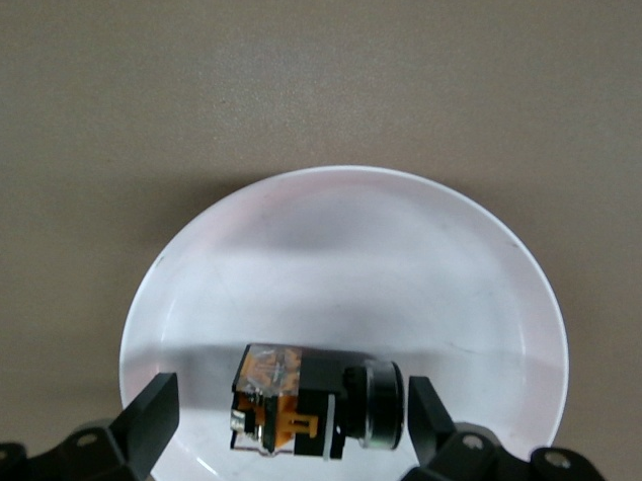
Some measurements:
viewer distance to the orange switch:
144 mm
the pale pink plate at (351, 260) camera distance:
169 mm
